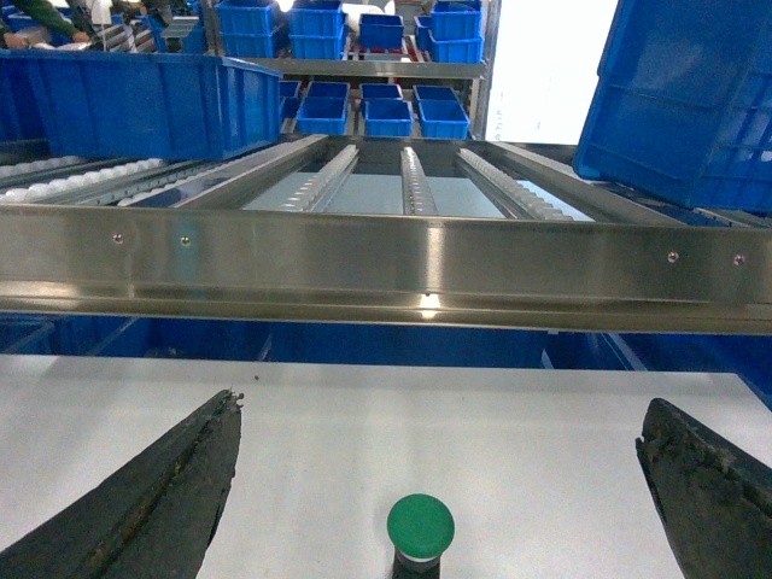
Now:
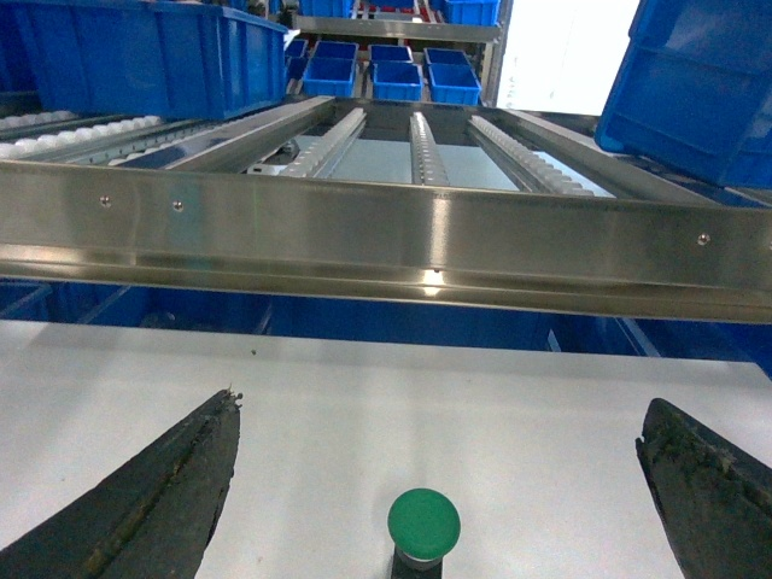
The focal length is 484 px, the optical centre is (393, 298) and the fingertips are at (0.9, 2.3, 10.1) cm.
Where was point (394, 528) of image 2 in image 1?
[393, 531]
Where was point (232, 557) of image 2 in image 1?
[238, 570]
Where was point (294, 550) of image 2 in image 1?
[298, 561]
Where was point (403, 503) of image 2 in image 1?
[401, 507]
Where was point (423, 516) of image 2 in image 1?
[420, 518]
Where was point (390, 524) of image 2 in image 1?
[389, 527]
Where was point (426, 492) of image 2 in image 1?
[422, 497]
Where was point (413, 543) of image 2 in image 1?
[410, 543]
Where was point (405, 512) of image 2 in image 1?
[403, 515]
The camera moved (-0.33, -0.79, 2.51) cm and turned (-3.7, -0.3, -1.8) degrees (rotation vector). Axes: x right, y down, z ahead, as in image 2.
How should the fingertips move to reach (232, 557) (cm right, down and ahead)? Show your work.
Match in image 1: (238, 570)
Lens distortion: small
Without the rotation = (238, 570) rotated by (3.7, 0.3, 1.8) degrees = (238, 525)
Parallax in y = 525 - 557 = -32 px
Pixels from centre = 525 - 298 = 227 px
Depth = (focal length · move down - pixels from centre · move ahead) / parallax = (484 · (-0.79) - 227 · 2.51) / (-32) = (-382.36 - 569.77) / (-32) = -952.13 / (-32) = 29.8 cm
Right of the camera ≈ -10.0 cm
Down from the camera ≈ 16.1 cm
Offset = (right, down, depth) - fingertips = (-10.0, 16.1, 29.8) - (0.9, 2.3, 10.1) = (-10.9, 13.8, 19.7) cm
Would the fingertips close on that exact spot? no
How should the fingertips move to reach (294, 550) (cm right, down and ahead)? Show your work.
Match in image 1: (298, 561)
Lens distortion: small
Without the rotation = (298, 561) rotated by (3.7, 0.3, 1.8) degrees = (296, 519)
Parallax in y = 519 - 550 = -31 px
Pixels from centre = 519 - 298 = 221 px
Depth = (focal length · move down - pixels from centre · move ahead) / parallax = (484 · (-0.79) - 221 · 2.51) / (-31) = (-382.36 - 554.71) / (-31) = -937.07 / (-31) = 30.2 cm
Right of the camera ≈ -6.2 cm
Down from the camera ≈ 15.9 cm
Offset = (right, down, depth) - fingertips = (-6.2, 15.9, 30.2) - (0.9, 2.3, 10.1) = (-7.1, 13.6, 20.1) cm
Would the fingertips close on that exact spot? no
